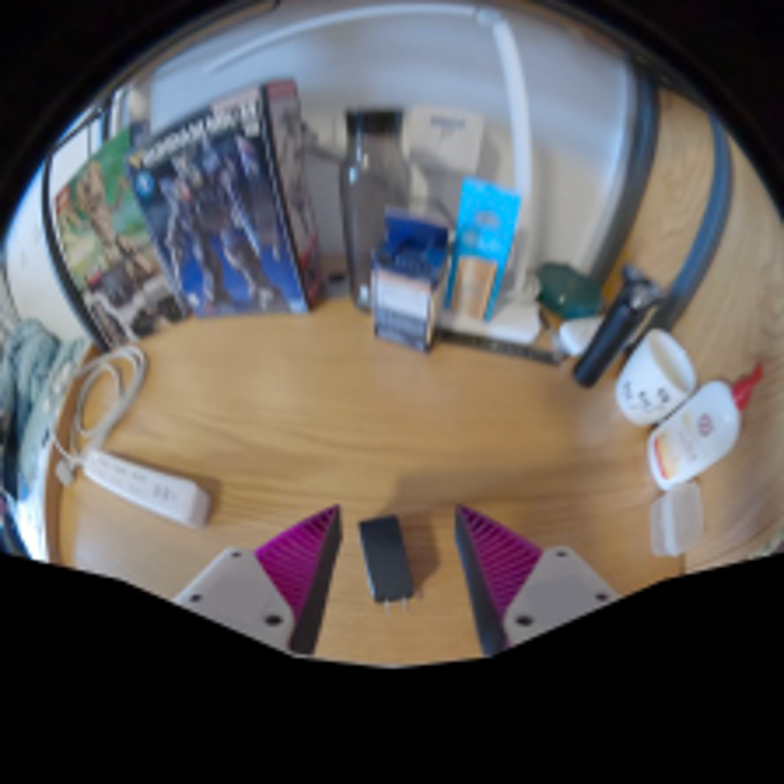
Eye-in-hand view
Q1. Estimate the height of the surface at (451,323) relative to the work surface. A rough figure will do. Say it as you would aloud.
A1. Seventeen millimetres.

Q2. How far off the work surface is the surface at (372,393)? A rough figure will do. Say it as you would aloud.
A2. Zero millimetres.

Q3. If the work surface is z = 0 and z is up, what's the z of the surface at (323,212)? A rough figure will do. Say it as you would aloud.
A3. Seventy-eight millimetres.

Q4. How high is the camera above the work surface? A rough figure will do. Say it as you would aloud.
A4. Two hundred sixty-nine millimetres.

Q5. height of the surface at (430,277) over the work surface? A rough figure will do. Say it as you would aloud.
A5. One hundred five millimetres.

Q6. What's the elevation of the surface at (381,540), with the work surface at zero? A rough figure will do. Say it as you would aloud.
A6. Forty millimetres.

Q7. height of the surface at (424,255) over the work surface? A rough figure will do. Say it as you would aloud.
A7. One hundred fourteen millimetres.

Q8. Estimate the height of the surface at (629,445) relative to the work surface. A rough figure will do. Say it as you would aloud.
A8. Zero millimetres.

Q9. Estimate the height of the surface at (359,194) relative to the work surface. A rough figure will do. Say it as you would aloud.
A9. One hundred sixty millimetres.

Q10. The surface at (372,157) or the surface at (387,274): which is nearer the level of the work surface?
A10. The surface at (387,274).

